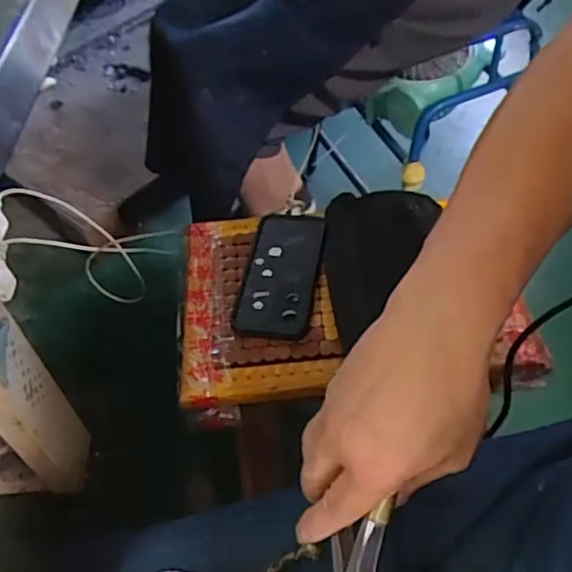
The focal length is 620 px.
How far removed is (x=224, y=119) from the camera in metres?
0.915

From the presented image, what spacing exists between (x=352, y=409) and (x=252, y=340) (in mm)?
315

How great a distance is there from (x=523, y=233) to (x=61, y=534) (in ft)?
3.122

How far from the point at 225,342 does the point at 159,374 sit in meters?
0.660

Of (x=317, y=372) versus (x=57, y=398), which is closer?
(x=317, y=372)

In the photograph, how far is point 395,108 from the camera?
1195mm

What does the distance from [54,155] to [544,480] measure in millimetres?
1314

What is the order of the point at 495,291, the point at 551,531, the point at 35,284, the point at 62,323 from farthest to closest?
the point at 35,284 → the point at 62,323 → the point at 551,531 → the point at 495,291

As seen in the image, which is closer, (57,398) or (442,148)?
(57,398)

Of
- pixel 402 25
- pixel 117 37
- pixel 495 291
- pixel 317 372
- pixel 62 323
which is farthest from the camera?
pixel 117 37

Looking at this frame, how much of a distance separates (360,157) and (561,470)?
1.114 meters

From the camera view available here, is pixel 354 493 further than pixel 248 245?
No

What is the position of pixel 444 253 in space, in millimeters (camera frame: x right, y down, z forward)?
(84, -17, 328)

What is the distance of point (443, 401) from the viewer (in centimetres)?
30.3

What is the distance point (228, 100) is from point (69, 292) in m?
0.554

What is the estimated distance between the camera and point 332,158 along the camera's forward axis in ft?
4.687

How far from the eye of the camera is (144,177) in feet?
4.557

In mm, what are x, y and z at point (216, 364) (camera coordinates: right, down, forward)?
(-70, 78, 617)

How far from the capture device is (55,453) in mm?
899

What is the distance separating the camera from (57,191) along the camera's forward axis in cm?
137.8

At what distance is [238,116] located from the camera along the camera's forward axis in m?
0.919

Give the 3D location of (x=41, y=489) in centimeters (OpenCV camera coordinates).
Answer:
(-38.9, 32.4, 98.5)

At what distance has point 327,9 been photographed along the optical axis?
2.779 feet
